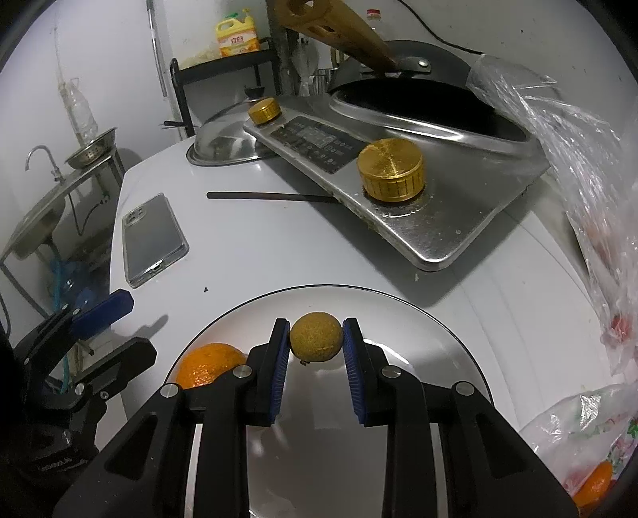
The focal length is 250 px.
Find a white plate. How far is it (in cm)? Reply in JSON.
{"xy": [399, 311], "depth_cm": 13.1}
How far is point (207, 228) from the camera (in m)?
0.25
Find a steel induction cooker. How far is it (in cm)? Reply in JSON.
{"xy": [439, 223], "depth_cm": 11.8}
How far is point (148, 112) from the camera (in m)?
0.87
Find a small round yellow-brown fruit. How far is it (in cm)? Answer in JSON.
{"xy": [316, 337], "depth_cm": 10.7}
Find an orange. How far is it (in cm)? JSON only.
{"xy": [207, 365], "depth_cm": 9.7}
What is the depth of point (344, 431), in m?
0.11
